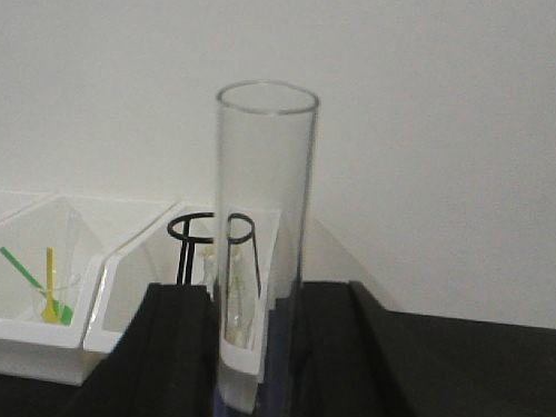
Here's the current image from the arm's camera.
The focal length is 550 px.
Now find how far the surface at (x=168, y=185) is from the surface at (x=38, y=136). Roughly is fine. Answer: about 0.17 m
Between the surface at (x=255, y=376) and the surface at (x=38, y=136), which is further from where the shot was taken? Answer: the surface at (x=38, y=136)
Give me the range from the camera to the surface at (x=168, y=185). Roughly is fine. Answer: about 0.65 m
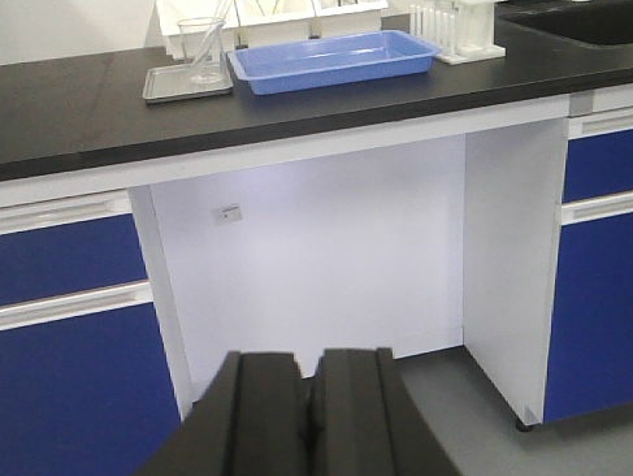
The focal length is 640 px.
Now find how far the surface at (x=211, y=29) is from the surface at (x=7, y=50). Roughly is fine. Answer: about 0.64 m
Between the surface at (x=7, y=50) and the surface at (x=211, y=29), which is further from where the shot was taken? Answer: the surface at (x=7, y=50)
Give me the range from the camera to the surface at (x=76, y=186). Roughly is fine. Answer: about 0.84 m
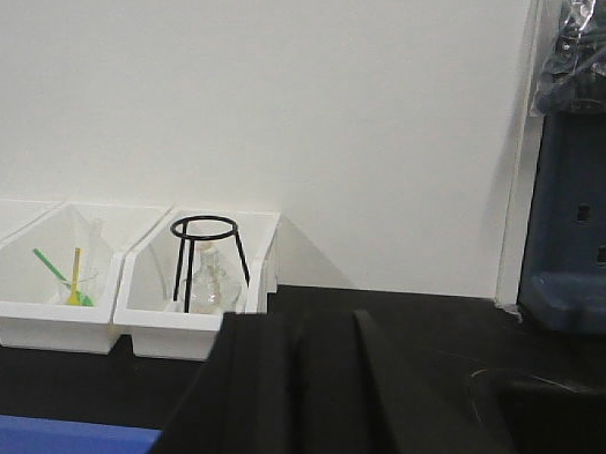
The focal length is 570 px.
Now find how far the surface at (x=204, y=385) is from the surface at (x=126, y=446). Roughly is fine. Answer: about 0.44 m
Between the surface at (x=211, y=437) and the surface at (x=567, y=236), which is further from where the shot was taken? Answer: the surface at (x=567, y=236)
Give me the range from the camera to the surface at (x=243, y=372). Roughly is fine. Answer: about 0.09 m
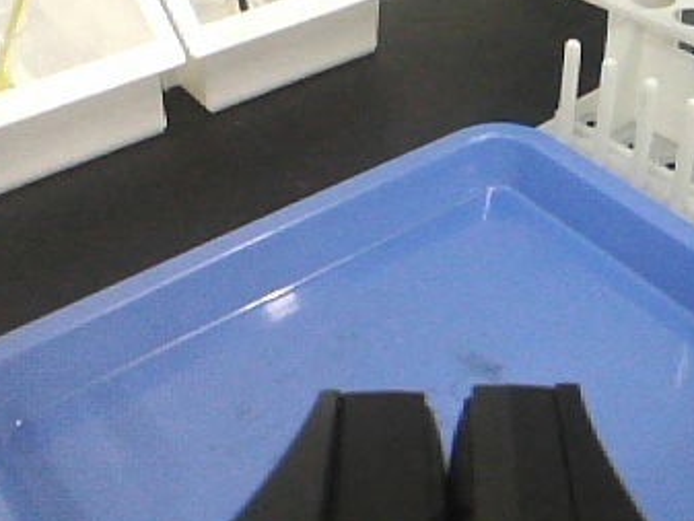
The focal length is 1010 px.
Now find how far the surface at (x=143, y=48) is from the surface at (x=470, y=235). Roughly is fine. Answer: about 0.21 m
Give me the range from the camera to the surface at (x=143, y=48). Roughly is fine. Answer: about 0.58 m
